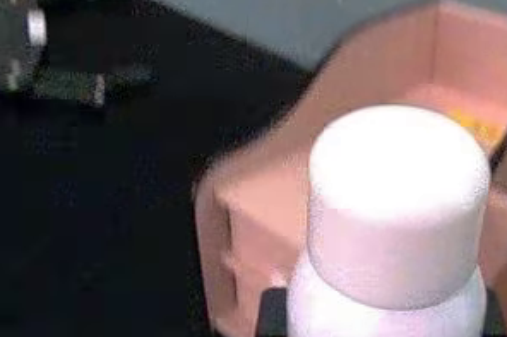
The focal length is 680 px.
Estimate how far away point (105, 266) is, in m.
0.394
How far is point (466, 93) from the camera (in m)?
0.413
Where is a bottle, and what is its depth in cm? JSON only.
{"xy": [387, 286], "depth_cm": 11.8}
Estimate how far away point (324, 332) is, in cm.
12.5
